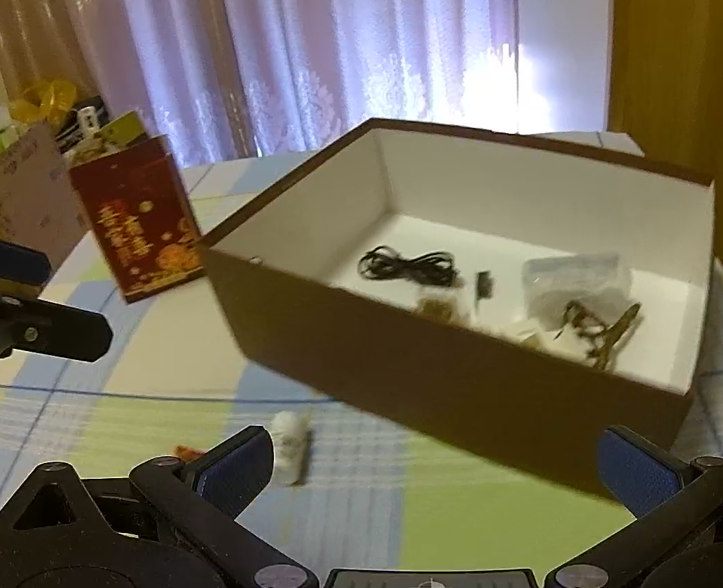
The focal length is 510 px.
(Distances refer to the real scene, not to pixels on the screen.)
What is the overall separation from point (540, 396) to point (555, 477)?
7.9cm

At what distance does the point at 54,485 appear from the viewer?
0.075 meters

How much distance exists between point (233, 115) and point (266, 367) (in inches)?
52.01

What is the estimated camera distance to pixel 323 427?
372 mm

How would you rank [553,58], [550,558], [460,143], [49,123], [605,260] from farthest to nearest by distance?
[49,123]
[553,58]
[460,143]
[605,260]
[550,558]

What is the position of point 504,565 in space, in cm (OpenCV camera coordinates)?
(8.0, 16.0, 26.4)

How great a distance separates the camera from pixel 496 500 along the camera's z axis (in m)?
0.299

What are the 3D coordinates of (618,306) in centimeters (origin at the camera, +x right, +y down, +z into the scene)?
(20.3, 0.9, 37.2)

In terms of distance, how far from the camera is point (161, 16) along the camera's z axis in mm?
1334

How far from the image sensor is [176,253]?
20.48 inches

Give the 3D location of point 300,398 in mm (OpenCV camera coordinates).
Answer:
(-49, 82, 398)

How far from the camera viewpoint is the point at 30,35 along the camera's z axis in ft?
4.687

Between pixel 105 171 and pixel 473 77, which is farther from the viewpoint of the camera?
pixel 473 77

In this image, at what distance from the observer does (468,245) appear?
0.508m

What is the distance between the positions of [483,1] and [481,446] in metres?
1.371

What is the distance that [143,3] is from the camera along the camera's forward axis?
4.300ft

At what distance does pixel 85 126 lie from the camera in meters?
0.441

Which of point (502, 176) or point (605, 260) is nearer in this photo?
point (605, 260)

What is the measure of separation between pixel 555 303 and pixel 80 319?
33.2 centimetres

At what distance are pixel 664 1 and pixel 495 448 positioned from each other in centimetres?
63.9

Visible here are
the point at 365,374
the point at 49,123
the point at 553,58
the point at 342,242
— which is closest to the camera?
the point at 365,374

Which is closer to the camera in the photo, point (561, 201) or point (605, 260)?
point (605, 260)
